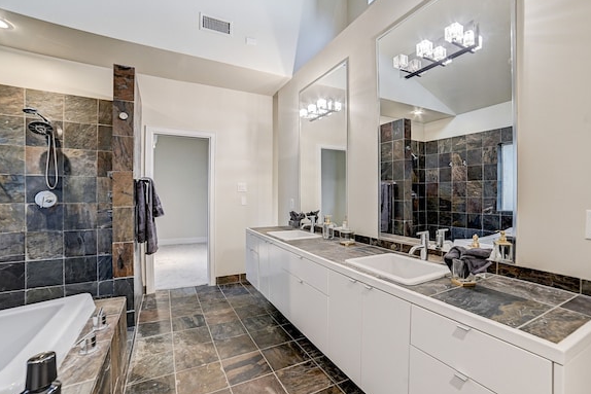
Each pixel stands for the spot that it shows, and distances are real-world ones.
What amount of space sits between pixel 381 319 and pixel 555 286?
2.62ft

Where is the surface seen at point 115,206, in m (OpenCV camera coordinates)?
(-1.61, 0.08, 2.58)

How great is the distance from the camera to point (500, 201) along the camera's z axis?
1.45 meters

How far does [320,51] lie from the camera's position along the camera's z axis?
2979 millimetres

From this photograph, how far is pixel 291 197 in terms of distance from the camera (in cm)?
366

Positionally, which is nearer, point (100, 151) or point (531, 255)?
point (531, 255)

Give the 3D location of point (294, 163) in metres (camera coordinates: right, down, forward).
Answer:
(0.00, -0.44, 3.54)

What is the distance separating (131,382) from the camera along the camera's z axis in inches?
76.5

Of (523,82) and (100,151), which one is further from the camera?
(100,151)

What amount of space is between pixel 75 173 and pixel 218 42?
2.03 m

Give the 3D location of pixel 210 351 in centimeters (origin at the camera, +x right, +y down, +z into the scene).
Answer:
(-68, 124, 229)

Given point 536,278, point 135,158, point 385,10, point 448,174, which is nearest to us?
point 536,278

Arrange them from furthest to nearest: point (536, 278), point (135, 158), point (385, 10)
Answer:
point (135, 158) → point (385, 10) → point (536, 278)

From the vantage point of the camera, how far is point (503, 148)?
142 centimetres

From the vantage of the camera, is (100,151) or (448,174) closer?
(448,174)

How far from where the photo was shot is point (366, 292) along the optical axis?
150cm

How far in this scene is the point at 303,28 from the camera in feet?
11.4

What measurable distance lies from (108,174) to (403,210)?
2.97 m

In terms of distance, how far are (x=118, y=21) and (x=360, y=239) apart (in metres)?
3.03

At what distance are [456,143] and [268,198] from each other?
9.55 feet

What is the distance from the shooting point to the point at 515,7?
134cm

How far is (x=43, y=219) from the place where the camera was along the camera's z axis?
2.80m

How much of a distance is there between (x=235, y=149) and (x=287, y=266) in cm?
222
